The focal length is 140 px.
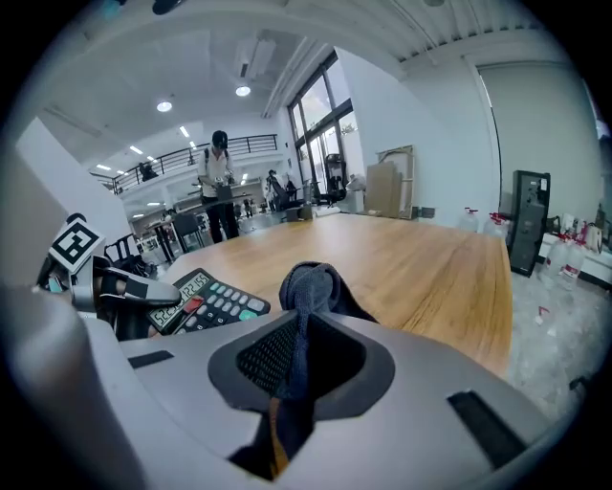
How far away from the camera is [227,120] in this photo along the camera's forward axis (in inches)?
173.24

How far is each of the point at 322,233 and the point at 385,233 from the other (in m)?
0.243

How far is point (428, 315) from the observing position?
0.151 metres

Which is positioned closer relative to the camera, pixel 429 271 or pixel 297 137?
pixel 429 271

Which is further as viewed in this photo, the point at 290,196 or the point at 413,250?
the point at 290,196

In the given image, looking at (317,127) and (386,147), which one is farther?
(317,127)

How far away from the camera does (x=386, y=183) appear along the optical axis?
2237 mm

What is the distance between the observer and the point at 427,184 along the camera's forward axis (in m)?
1.763

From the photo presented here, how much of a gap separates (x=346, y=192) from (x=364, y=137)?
127.2cm

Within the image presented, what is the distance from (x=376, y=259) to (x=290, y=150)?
615.8 cm

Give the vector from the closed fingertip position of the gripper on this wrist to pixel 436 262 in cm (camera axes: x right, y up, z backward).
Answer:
(28.9, 0.9, -14.1)

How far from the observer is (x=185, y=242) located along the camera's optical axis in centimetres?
254.4

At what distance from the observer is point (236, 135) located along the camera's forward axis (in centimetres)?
481.9

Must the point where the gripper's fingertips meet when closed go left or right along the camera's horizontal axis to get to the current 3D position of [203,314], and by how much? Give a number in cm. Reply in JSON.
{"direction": "left", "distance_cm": 11.7}

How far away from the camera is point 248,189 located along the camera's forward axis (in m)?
5.850

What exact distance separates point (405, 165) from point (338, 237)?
2.410 m

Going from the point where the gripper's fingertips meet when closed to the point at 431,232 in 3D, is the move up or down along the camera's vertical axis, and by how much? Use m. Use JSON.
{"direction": "up", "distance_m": 0.087}

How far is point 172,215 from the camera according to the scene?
2.118m

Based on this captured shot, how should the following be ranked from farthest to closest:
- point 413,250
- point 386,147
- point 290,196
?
point 290,196 > point 386,147 > point 413,250

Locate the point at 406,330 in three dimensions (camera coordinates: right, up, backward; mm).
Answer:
(127, -111, -143)

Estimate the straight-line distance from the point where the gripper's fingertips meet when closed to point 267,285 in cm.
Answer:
21.7

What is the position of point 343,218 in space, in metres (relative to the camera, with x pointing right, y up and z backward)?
(0.205, 0.129, -0.764)

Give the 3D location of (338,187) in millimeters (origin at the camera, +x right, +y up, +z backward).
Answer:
(585, 978, -2430)

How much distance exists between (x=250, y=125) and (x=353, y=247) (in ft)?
23.408

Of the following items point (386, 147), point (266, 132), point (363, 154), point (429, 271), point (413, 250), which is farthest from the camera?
point (266, 132)

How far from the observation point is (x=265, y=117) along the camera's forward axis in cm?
504.5

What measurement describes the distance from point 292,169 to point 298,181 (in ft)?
1.754
